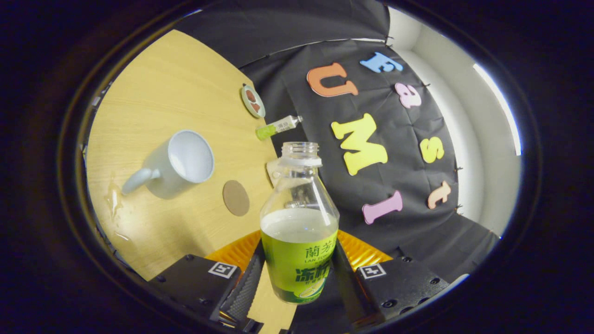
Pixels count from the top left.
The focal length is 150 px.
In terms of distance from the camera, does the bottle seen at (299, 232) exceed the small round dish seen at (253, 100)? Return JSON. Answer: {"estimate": false}
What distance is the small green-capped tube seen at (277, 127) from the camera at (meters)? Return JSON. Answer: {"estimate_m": 0.571}
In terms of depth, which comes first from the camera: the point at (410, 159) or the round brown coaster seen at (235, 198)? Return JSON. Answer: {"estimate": "round brown coaster seen at (235, 198)"}
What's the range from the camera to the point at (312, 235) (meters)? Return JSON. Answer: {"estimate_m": 0.089}
